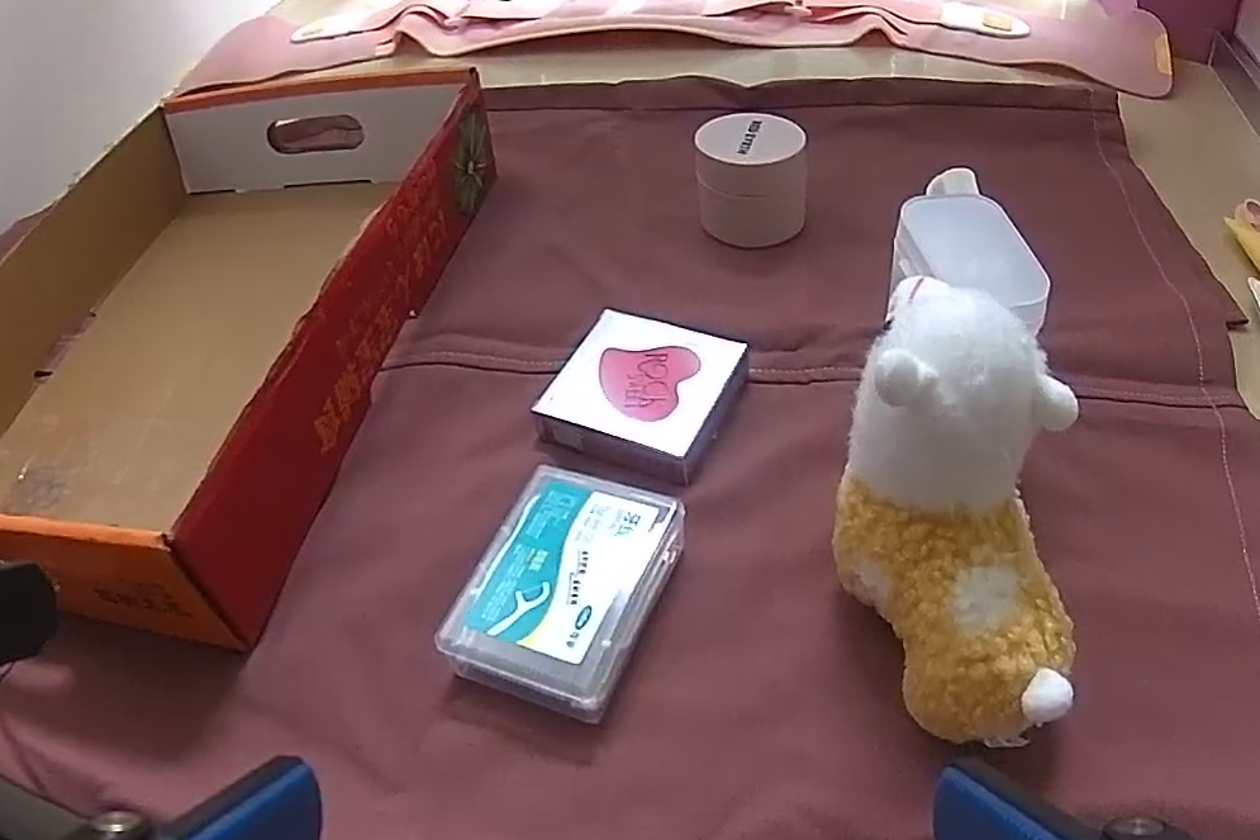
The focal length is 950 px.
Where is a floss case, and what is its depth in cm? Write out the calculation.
Position in the image: (562, 592)
Edges: (489, 547), (646, 626)
Apparent size = √((646 − 489)² + (626 − 547)²) = 176 px
Actual size ≈ 6.2 cm
Depth = focal length × actual size / apparent size = 950 × 6.2 / 176 = 33.5 cm
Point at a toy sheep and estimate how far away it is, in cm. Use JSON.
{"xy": [955, 516], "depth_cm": 27.0}
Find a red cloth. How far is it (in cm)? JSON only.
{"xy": [822, 833], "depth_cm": 27.6}
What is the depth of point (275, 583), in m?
0.344
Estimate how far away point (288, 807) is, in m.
0.115
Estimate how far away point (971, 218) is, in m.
0.324
